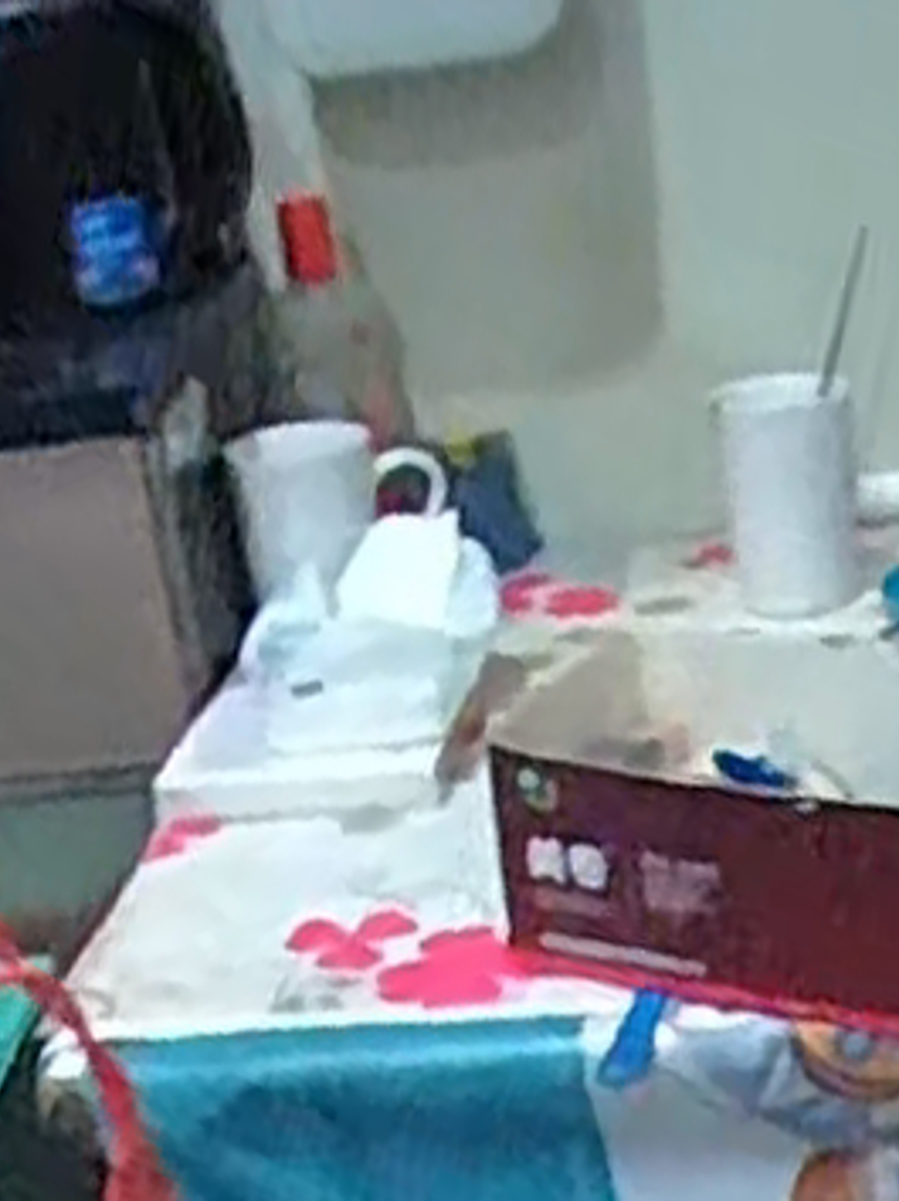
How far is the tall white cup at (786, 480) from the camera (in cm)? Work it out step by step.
Edges: (778, 372), (808, 615)
Actual span ≈ 13.3 cm
Span in the image = √((808 − 778)² + (615 − 372)²) = 245 px
Focal length ≈ 2210 px
Depth = focal length × actual span / span in the image = 2210 × 13.3 / 245 = 120.0 cm
